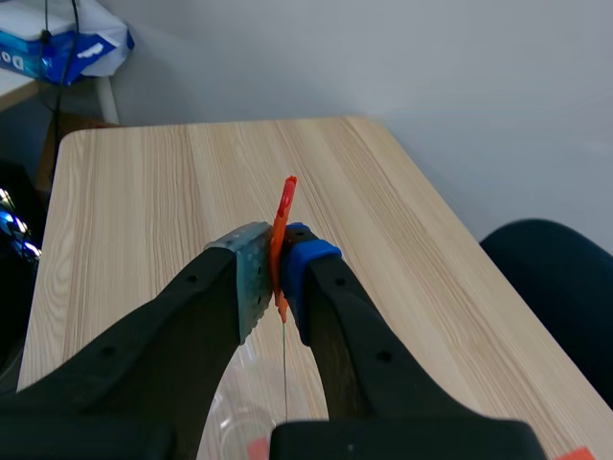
> What distance separates pixel (238, 175) from pixel (101, 189) in inches? Number only.
8.0
> What distance separates pixel (578, 312) from pixel (360, 371) in inches? Number only.
21.9
> What distance separates pixel (552, 59) from pixel (451, 23) in inches? Number only.
7.2
> I want to know how far pixel (238, 175) is from the camera. Give it in inches. Number only.
23.9
> Let me know the depth of pixel (451, 23). Give it in inches. Number only.
25.4
> Looking at this photo, would you say pixel (552, 59) is nearer to the camera than pixel (578, 312)?
No
